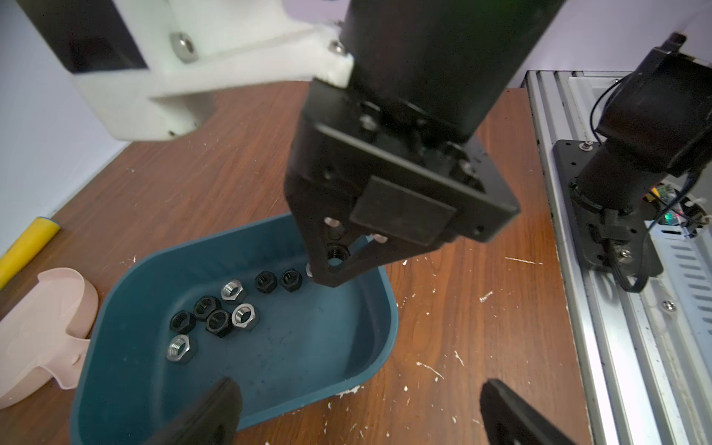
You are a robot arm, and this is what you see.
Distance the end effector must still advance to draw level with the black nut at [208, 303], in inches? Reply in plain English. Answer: The fingertips would draw level with the black nut at [208, 303] after a forward move of 6.0 inches.
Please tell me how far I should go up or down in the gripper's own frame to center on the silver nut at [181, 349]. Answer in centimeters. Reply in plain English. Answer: In the gripper frame, the vertical correction needed to align with the silver nut at [181, 349] is 11.8 centimeters down.
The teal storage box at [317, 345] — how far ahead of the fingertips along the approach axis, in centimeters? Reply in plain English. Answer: The approach-axis offset between the TCP and the teal storage box at [317, 345] is 11.5 centimeters.
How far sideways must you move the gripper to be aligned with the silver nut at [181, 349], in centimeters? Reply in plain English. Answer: The side-to-side move that centers the gripper on the silver nut at [181, 349] is 17.8 centimeters to the left.
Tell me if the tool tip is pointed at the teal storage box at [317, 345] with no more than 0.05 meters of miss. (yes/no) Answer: no
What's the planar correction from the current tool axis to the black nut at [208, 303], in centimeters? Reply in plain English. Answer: The sideways and vertical offset from the gripper's axis to the black nut at [208, 303] is 16.0 centimeters to the left and 9.0 centimeters down.
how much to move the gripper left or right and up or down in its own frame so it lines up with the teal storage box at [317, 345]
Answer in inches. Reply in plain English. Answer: To center the teal storage box at [317, 345] on the tool axis, the gripper moves 1.5 inches to the left and 4.3 inches down.
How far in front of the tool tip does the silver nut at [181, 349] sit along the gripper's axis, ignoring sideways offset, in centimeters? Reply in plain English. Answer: Projected onto the approach axis, the distance from the fingertips to the silver nut at [181, 349] comes to 11.9 centimeters.
